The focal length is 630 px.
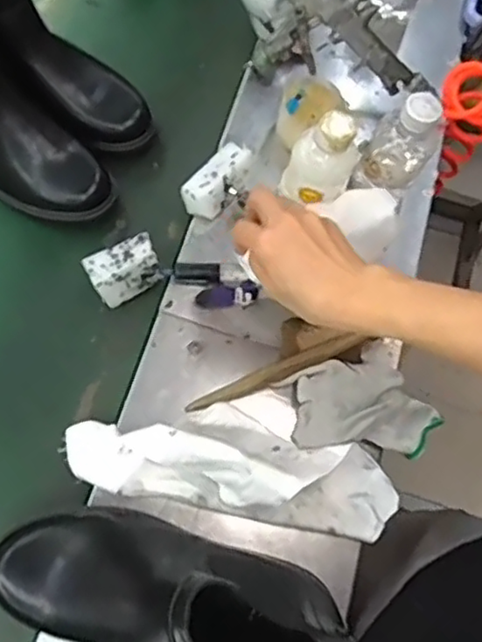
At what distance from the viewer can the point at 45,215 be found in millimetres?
647

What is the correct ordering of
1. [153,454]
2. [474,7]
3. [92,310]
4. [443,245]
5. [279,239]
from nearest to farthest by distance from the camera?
[279,239] < [153,454] < [92,310] < [474,7] < [443,245]

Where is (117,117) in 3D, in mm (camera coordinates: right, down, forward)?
(-135, -222, 666)

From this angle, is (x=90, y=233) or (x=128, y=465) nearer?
(x=128, y=465)

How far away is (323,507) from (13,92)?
484 mm

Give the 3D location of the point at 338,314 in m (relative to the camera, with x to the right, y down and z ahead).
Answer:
(0.068, -0.006, 0.458)

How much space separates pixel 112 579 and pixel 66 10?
66.9 cm

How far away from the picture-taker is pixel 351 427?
0.562m

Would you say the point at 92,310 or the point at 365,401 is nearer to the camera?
the point at 365,401

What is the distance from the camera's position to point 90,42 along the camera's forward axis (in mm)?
775

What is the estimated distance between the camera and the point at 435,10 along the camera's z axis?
0.772 metres

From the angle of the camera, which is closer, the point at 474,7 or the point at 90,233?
the point at 90,233

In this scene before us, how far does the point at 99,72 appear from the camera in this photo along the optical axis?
671mm

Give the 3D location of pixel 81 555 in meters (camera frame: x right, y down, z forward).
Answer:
(-0.122, 0.176, 0.492)

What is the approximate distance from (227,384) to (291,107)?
0.290m

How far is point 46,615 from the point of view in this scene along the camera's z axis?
1.541 feet

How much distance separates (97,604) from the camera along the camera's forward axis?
1.501ft

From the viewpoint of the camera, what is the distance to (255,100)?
69.9cm

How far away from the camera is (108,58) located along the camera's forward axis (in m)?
0.776

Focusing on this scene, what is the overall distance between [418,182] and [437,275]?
95.8cm

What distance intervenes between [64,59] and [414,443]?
1.696 ft

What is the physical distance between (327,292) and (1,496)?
0.381 m

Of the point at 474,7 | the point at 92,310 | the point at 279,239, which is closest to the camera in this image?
the point at 279,239
